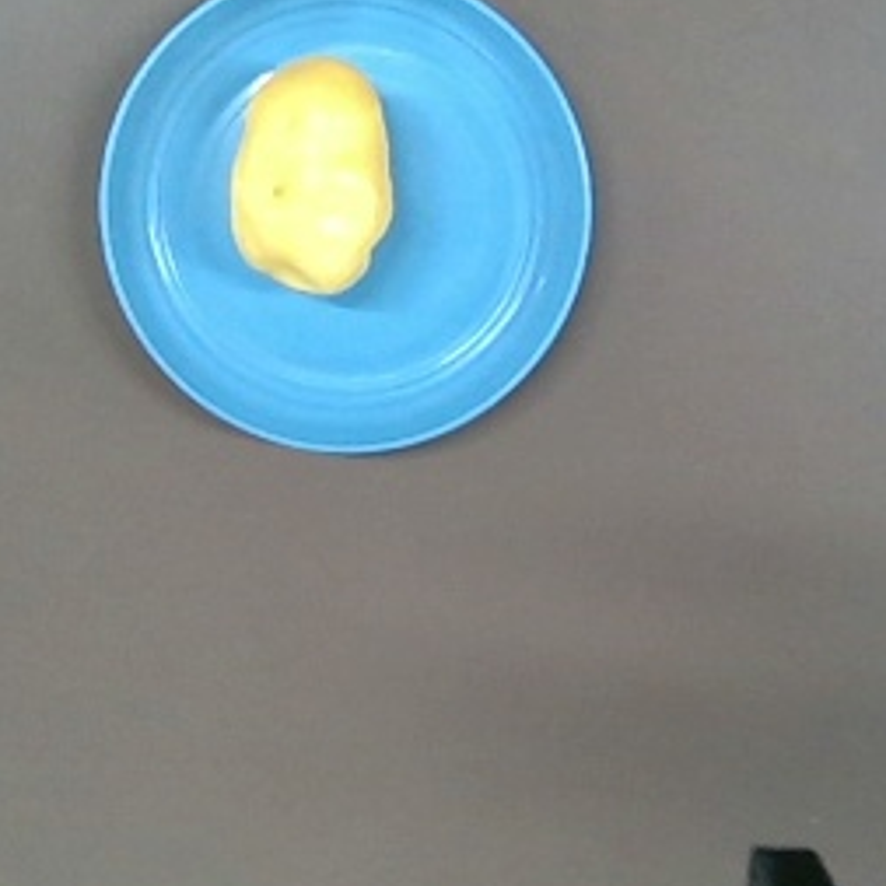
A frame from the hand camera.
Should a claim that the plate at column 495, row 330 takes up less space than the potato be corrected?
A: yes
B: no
A: yes
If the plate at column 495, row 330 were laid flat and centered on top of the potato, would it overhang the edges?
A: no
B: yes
B: yes
